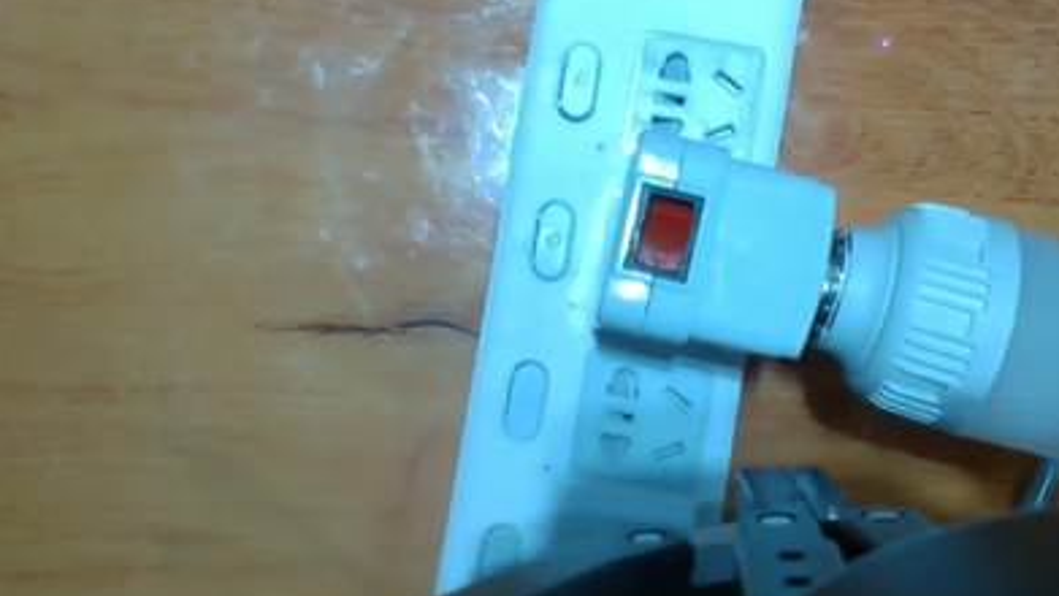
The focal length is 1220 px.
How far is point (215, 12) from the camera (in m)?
0.353
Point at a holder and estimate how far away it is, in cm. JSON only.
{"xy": [708, 258], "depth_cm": 25.5}
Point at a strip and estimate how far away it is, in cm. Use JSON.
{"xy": [624, 20], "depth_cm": 32.2}
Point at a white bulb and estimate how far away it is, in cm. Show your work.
Location: (1022, 337)
Edges: (966, 434), (1021, 230)
Size in the image = sqrt((1021 - 966)^2 + (434 - 230)^2) = 211 px
Real size ≈ 4.5 cm
Distance from the camera = focal length * real size / size in the image = 1220 * 4.5 / 211 = 26.0 cm
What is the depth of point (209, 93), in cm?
35.2
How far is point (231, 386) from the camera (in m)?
0.347
